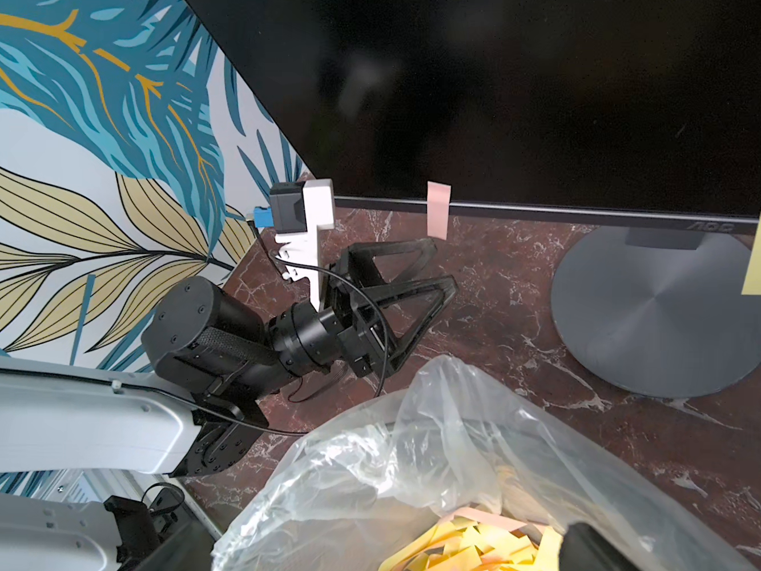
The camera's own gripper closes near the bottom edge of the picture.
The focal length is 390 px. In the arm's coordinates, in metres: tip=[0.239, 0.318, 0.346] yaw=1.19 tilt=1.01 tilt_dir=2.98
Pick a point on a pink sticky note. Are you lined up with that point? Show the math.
Pink sticky note: at (436, 191)
Spot straight below the gripper: (490, 551)
Offset right in the picture ≈ 0.000 m
Offset up in the picture ≈ 0.243 m
Picture right, in the arm's axes = (cos(yaw), sin(yaw)) = (cos(1.19), sin(1.19)) = (0.372, 0.928)
Picture up, in the arm's axes = (-sin(yaw), cos(yaw)) = (-0.928, 0.372)
Move = offset right × picture right + offset up × picture up = 0.000 × (0.372, 0.928) + 0.243 × (-0.928, 0.372) = (-0.226, 0.090) m
Target = tip + move = (0.239, 0.318) + (-0.226, 0.090) = (0.013, 0.408) m
Distance to move = √((-0.226)² + 0.090²) = 0.243 m
Lined up (within 0.02 m)? 0.243 ≥ 0.02, so no
